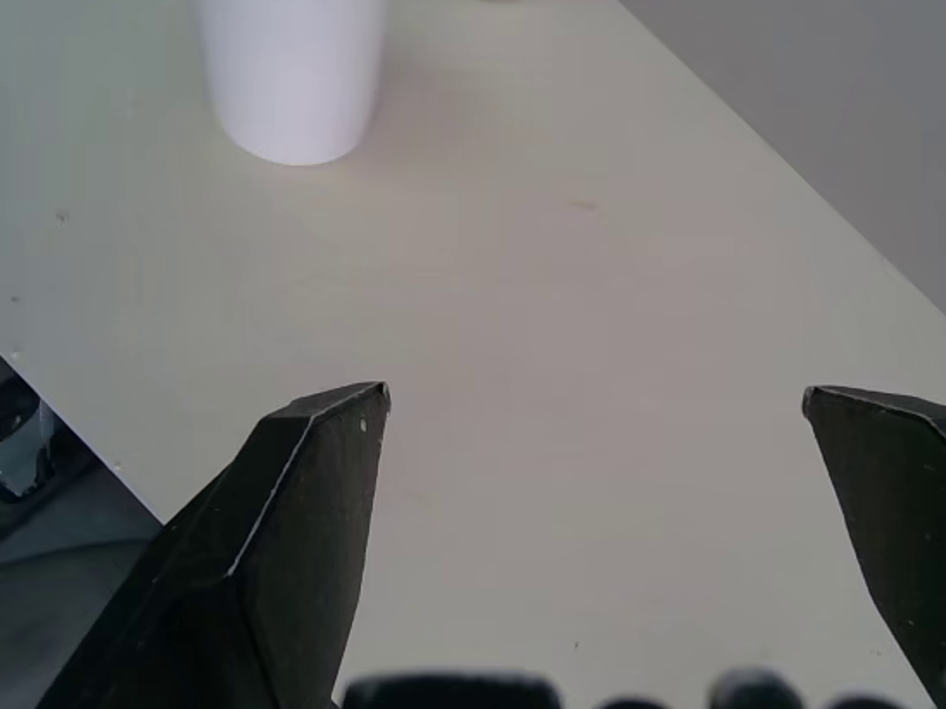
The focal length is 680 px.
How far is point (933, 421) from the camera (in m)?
0.075
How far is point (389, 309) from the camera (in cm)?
32.0
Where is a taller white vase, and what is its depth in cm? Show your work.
Position in the image: (316, 88)
Edges: (202, 44), (382, 44)
Apparent span = 382 - 202 = 180 px
Actual span ≈ 7.6 cm
Distance from the camera = focal length · actual span / apparent span = 680 · 7.6 / 180 = 28.7 cm
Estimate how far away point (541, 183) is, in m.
0.379
